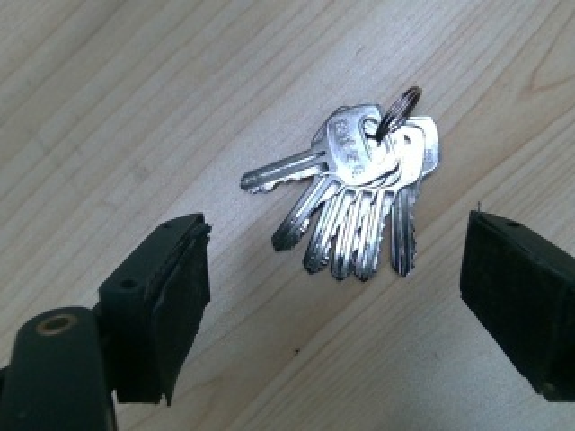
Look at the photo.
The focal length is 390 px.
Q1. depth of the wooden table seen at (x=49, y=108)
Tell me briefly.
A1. From the lens, the wooden table seen at (x=49, y=108) is about 14.0 centimetres away.

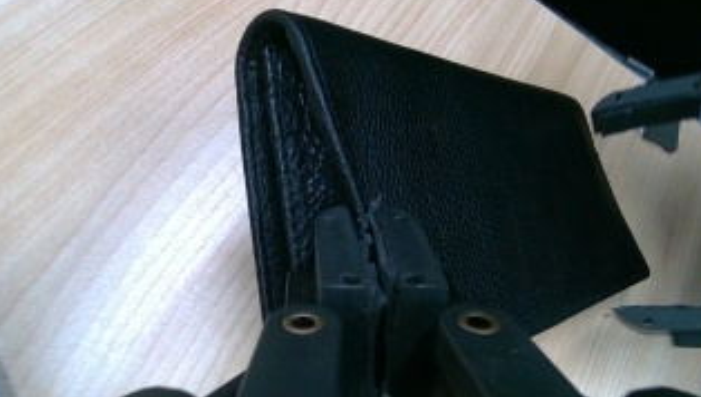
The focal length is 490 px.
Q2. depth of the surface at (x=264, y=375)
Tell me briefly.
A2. From the lens, the surface at (x=264, y=375) is about 6.1 centimetres away.

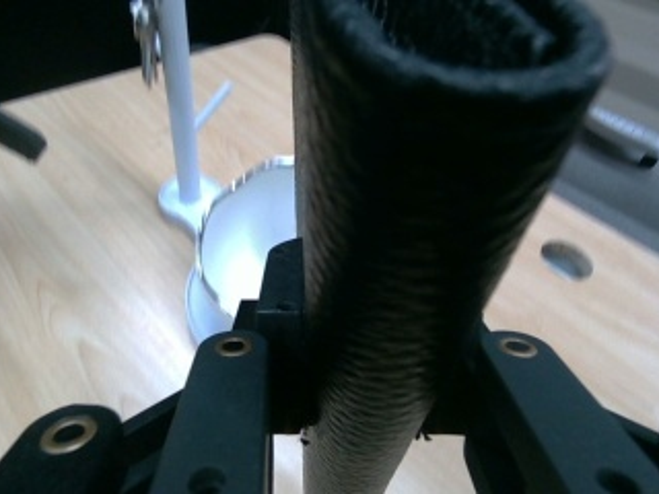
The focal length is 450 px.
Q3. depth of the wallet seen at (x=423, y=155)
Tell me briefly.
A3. From the lens, the wallet seen at (x=423, y=155) is about 3.6 centimetres away.

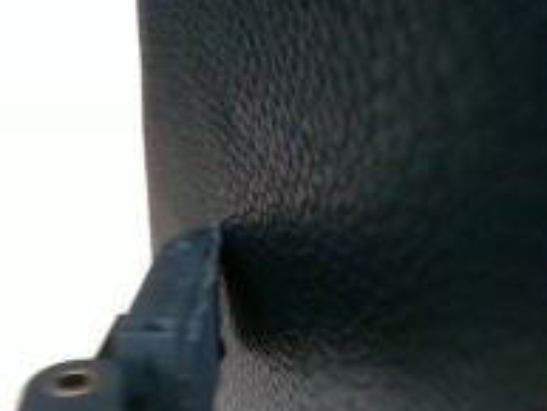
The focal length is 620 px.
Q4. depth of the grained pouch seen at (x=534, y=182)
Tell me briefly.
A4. From the lens, the grained pouch seen at (x=534, y=182) is about 4.3 centimetres away.

